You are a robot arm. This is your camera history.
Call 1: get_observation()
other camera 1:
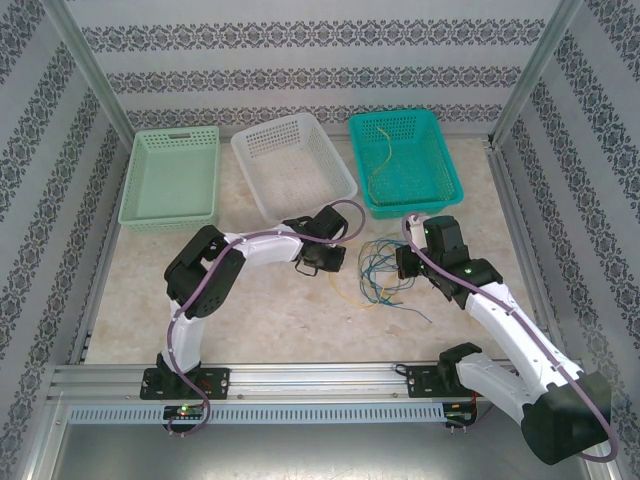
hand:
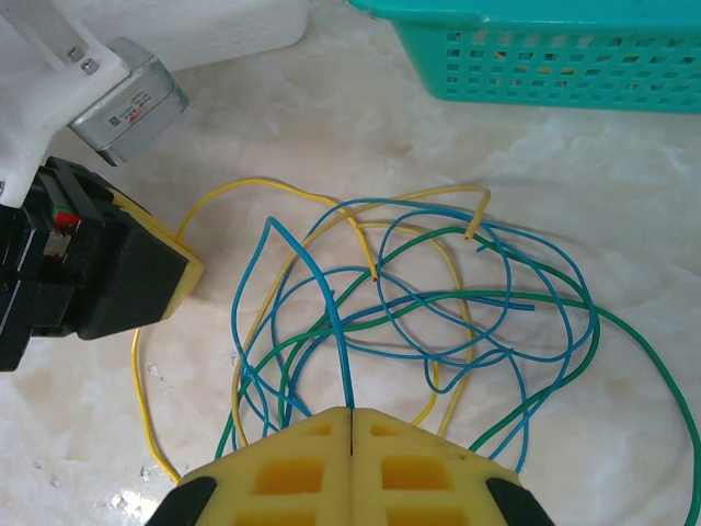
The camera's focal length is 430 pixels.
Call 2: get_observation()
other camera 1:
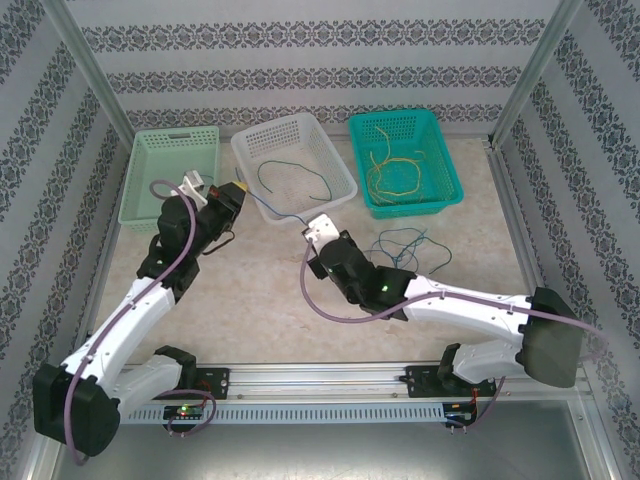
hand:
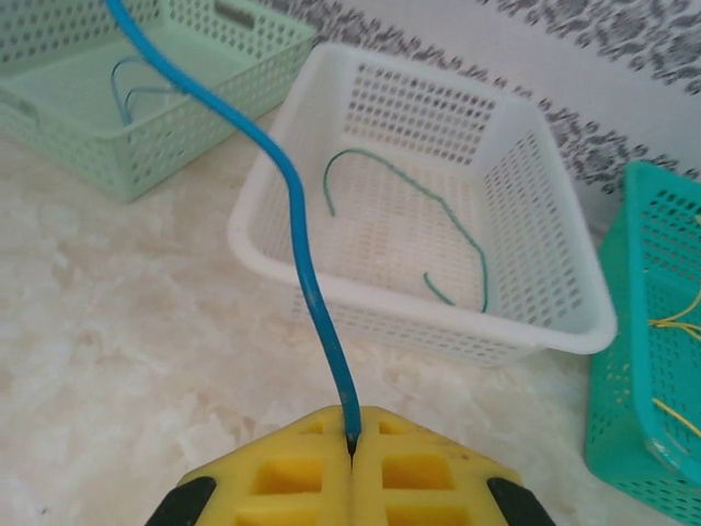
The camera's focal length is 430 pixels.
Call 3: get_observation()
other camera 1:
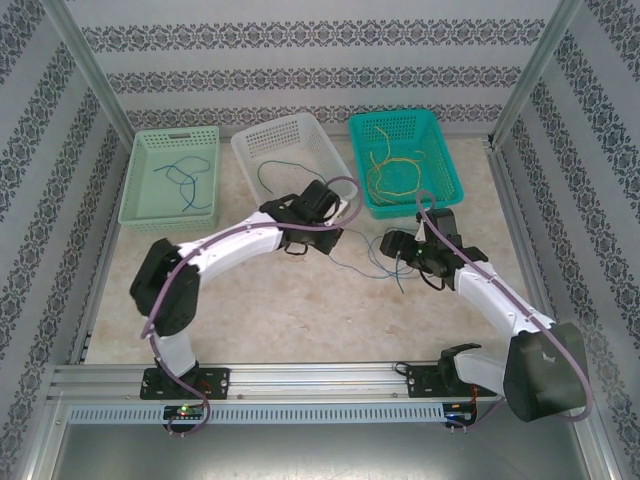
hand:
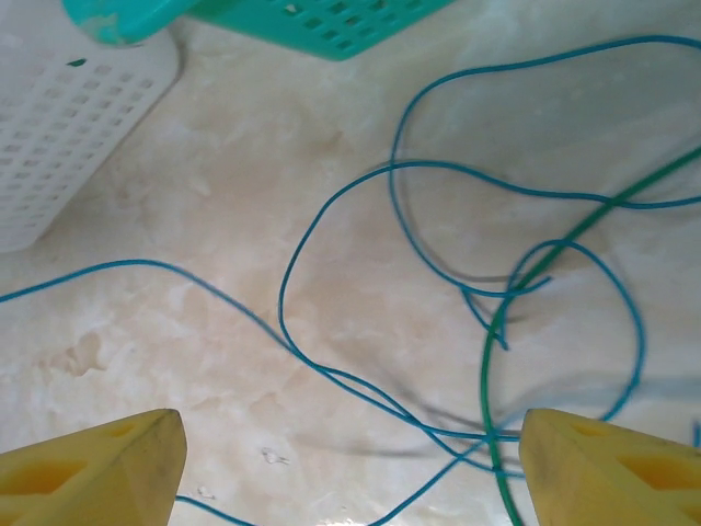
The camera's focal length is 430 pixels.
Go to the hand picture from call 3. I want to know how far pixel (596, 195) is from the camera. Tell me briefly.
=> That's 150 mm.
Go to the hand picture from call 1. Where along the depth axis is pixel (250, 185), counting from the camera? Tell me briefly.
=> 267 mm, roughly.
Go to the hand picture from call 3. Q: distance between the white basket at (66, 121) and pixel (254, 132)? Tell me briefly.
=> They're about 98 mm apart.
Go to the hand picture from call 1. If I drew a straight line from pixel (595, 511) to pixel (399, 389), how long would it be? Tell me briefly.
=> The distance is about 101 mm.
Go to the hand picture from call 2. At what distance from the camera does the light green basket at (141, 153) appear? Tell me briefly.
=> 369 mm from the camera.
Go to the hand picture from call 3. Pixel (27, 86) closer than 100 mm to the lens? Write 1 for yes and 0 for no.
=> 0
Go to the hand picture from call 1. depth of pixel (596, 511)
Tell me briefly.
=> 191 mm, roughly.
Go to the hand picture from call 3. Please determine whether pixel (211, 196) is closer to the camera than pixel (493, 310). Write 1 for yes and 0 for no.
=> 0
